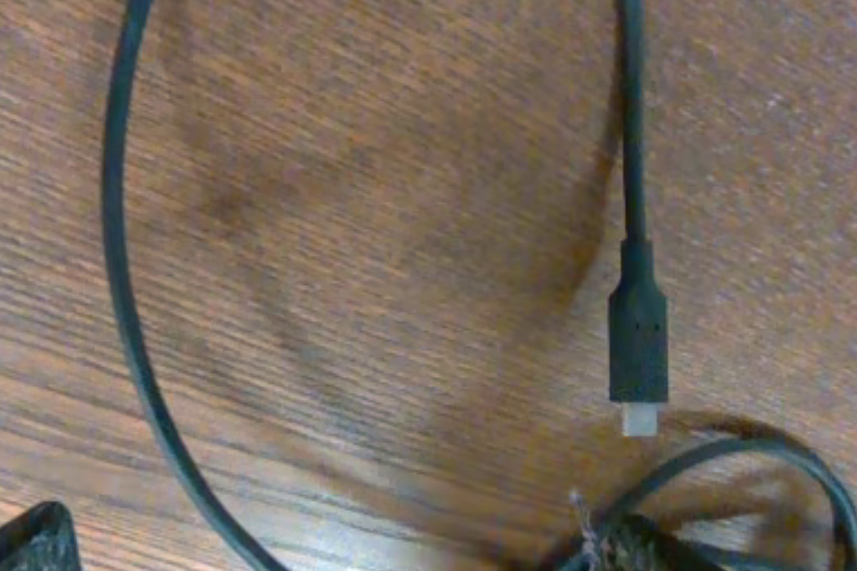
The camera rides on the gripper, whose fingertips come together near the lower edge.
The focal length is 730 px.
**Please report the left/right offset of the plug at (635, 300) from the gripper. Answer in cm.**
Right by 6.2 cm

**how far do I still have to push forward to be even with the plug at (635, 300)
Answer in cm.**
7.0 cm

